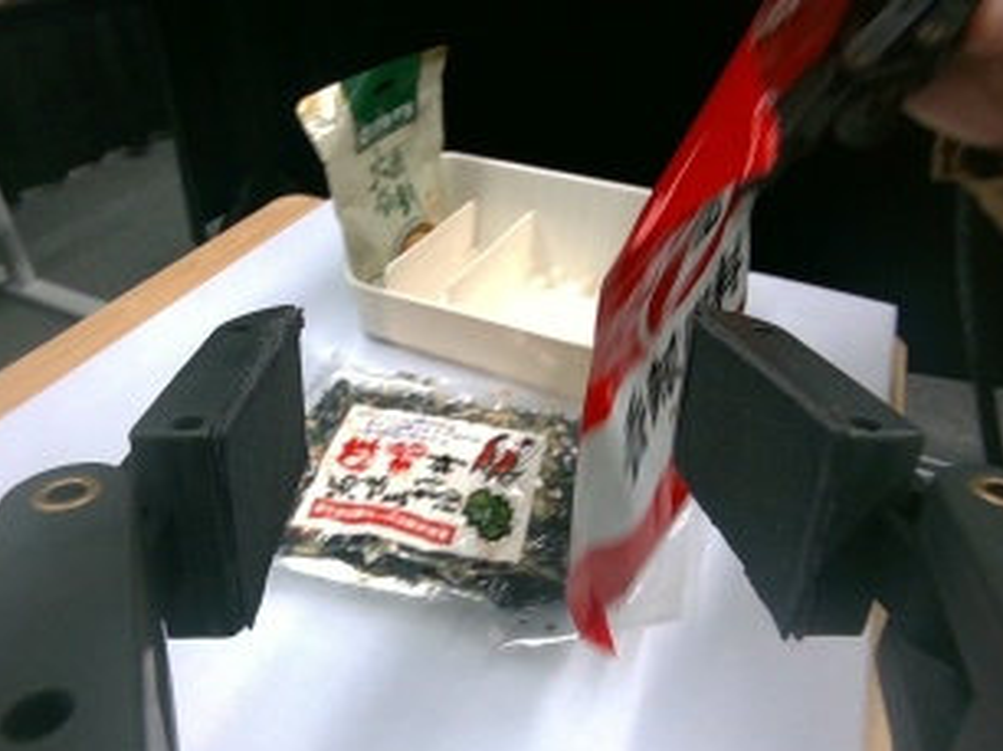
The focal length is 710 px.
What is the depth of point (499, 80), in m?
1.077
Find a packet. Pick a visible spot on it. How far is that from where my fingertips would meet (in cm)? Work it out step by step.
Where the fingertips would meet: at (479, 363), depth ≈ 10.8 cm
Packet: at (375, 116), depth ≈ 46.7 cm
Ahead = object depth - fingertip depth = 46.7 - 10.8 = 35.9 cm
Right of the fingertips ≈ -5.3 cm
Down from the fingertips ≈ -17.8 cm
Distance = √(ahead² + right² + down²) = √(35.9² + (-5.3)² + (-17.8)²) = 40.4 cm
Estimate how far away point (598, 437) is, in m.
0.208
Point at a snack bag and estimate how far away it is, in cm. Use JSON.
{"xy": [624, 424], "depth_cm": 21.2}
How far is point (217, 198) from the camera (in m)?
1.564
